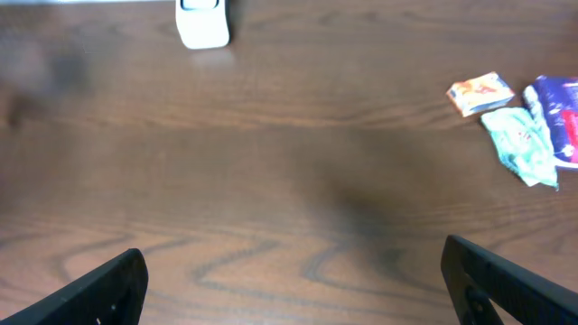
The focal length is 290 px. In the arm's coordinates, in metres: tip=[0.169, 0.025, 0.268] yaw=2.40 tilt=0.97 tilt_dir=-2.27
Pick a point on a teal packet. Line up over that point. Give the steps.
Teal packet: at (522, 145)
Where the gripper would land: (302, 315)
Error right in the image ~ 0.292 m
Error up in the image ~ 0.196 m
Image right, in the arm's axes = (cos(yaw), sin(yaw)) = (cos(2.40), sin(2.40)) = (-0.737, 0.675)
Image up, in the arm's axes = (-sin(yaw), cos(yaw)) = (-0.675, -0.737)
Move = error right * image right + error up * image up = 0.292 * (-0.737, 0.675) + 0.196 * (-0.675, -0.737) = (-0.348, 0.053) m
New position = tip + move = (0.169, 0.025) + (-0.348, 0.053) = (-0.179, 0.078) m
Length of the move = sqrt((-0.348)**2 + 0.053**2) = 0.352 m
Lined up before moving (within 0.02 m)? 0.352 >= 0.02, so no
